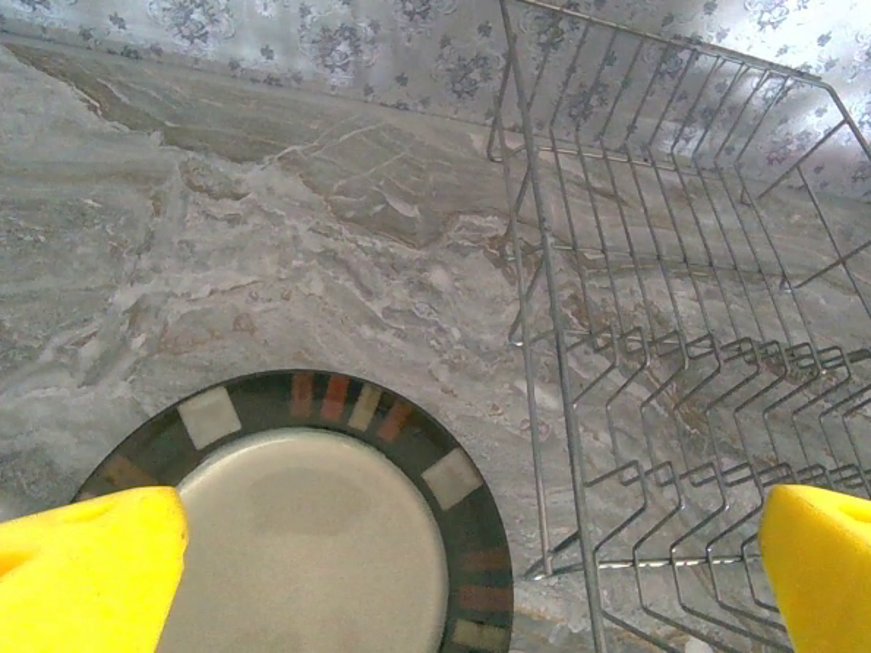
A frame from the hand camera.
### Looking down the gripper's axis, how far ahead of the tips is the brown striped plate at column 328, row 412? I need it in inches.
~8.1 inches

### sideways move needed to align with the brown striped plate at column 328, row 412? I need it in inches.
left 3.3 inches

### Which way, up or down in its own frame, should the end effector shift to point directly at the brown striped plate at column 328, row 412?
down

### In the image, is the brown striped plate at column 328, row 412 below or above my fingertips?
above

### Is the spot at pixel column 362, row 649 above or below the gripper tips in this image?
below

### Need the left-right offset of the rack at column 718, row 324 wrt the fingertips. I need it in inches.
right 8.2 inches

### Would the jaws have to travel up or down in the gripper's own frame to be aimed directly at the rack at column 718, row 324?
down

